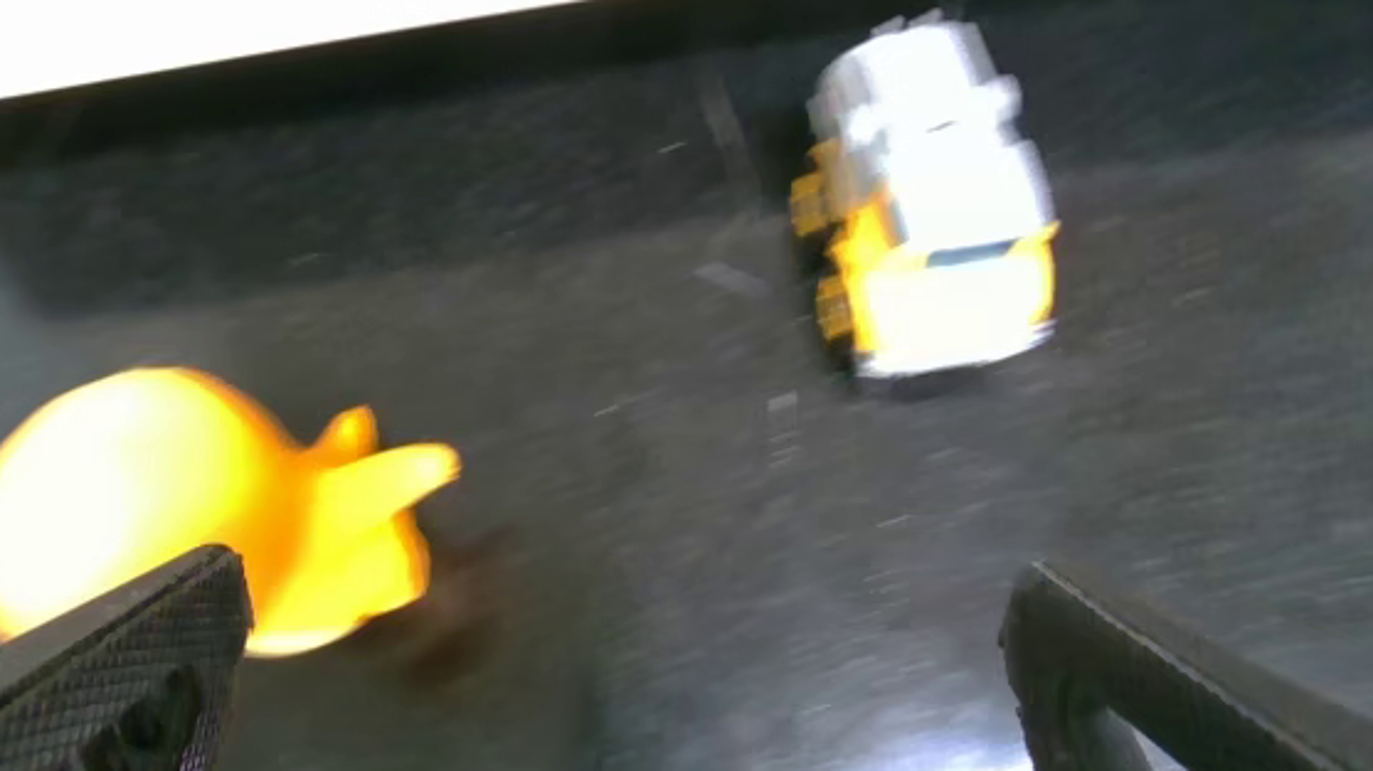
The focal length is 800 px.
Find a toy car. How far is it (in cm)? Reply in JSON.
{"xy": [925, 225], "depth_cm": 23.2}
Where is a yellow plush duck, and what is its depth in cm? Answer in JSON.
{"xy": [146, 469], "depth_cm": 16.5}
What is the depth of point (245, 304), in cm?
33.3
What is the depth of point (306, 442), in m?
0.303
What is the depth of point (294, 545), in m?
0.198
